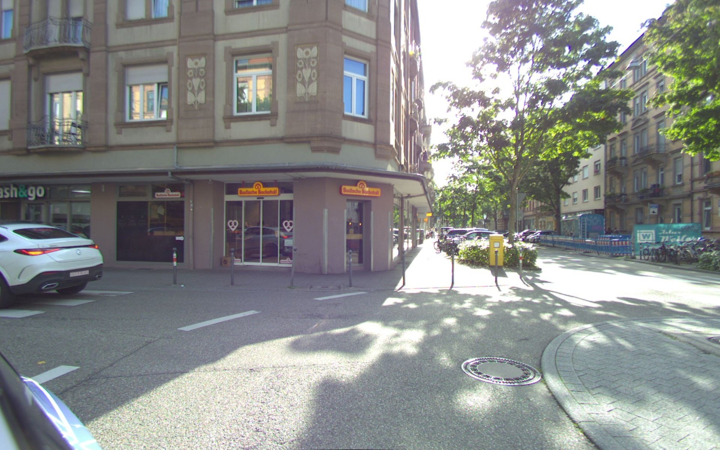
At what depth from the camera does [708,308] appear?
23.2 ft

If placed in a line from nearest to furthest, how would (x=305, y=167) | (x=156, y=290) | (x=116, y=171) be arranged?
(x=156, y=290) → (x=305, y=167) → (x=116, y=171)

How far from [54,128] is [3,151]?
7.00 feet

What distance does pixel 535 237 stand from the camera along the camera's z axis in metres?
46.7

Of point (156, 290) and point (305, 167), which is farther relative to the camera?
point (305, 167)

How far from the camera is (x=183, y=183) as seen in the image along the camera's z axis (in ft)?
41.6

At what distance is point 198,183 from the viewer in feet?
41.3

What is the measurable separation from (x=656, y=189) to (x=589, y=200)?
1518 centimetres

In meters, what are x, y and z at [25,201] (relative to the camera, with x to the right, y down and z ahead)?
(-12.44, -0.82, 14.15)

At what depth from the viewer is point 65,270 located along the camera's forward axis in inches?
274

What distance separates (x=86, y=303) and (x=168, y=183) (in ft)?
20.5

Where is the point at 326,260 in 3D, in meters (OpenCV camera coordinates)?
(-0.87, 1.10, 11.67)

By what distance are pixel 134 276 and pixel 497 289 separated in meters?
10.5

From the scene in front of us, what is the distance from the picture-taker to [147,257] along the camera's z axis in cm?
1306

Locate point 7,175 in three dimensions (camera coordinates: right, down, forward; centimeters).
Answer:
(-1337, -180, 1442)

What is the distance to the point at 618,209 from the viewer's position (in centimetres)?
3845

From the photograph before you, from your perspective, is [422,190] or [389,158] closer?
[389,158]

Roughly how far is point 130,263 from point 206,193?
373cm

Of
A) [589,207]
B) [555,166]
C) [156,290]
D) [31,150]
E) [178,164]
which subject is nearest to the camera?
[156,290]

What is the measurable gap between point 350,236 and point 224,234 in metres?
4.45

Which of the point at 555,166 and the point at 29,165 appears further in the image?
the point at 555,166

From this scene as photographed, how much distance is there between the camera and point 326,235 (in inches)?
456

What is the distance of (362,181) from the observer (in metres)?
12.3
